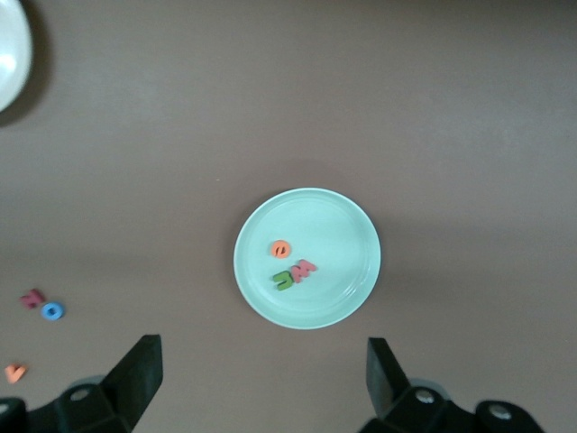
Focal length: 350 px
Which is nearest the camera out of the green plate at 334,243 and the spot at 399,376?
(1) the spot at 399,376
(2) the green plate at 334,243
1
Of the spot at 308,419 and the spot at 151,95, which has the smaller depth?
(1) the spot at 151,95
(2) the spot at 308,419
1
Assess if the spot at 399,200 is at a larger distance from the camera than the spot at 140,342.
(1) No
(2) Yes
2
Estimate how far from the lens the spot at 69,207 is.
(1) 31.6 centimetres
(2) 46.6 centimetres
2
